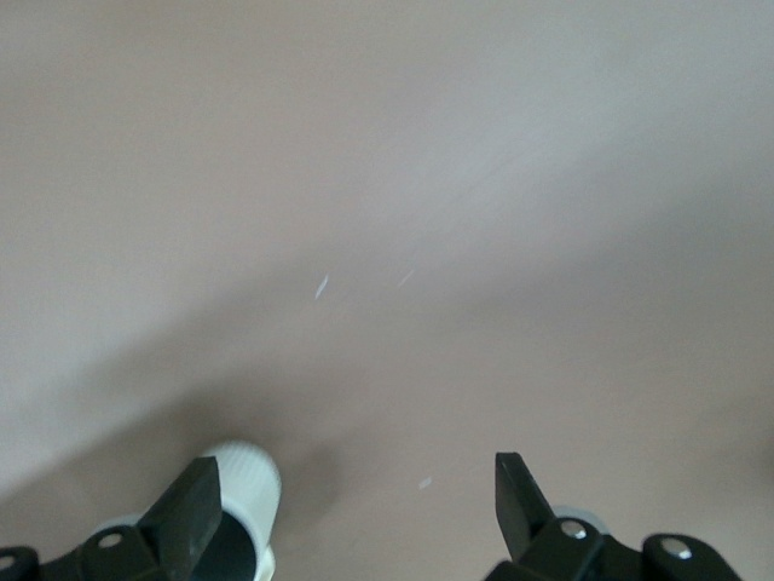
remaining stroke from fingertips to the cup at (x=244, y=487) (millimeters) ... 148
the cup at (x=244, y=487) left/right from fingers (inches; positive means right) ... -3.5
